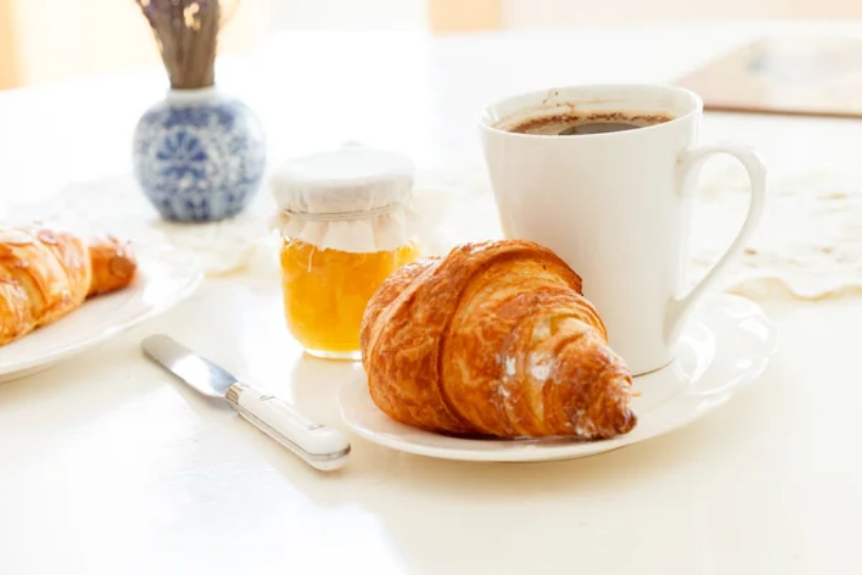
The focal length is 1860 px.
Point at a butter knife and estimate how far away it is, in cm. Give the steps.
Position in the image: (252, 404)
Opposite edges: (144, 339), (345, 462)
Size in the image = sqrt((345 - 144)^2 + (462 - 339)^2) = 236 px
Physical size: about 9.9 cm
Depth = focal length * physical size / size in the image = 1860 * 9.9 / 236 = 78.0 cm
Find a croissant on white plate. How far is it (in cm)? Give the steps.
Position in the image: (493, 347)
Opposite edges: (364, 315), (631, 381)
Size in the image = sqrt((631 - 364)^2 + (381 - 315)^2) = 275 px
Physical size: about 10.9 cm
Depth = focal length * physical size / size in the image = 1860 * 10.9 / 275 = 73.7 cm
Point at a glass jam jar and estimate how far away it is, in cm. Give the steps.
Position in the image: (339, 240)
Opposite edges: (316, 355), (359, 148)
Size in the image = sqrt((359 - 316)^2 + (355 - 148)^2) = 211 px
Physical size: about 9.9 cm
Depth = focal length * physical size / size in the image = 1860 * 9.9 / 211 = 87.3 cm
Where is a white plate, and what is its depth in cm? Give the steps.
Position in the image: (658, 407)
Opposite edges: (357, 433), (775, 347)
Size in the image = sqrt((775 - 357)^2 + (433 - 347)^2) = 427 px
Physical size: about 18.0 cm
Depth = focal length * physical size / size in the image = 1860 * 18.0 / 427 = 78.4 cm
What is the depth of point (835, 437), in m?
0.751
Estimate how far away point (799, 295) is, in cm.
91.5
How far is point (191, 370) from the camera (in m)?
0.851
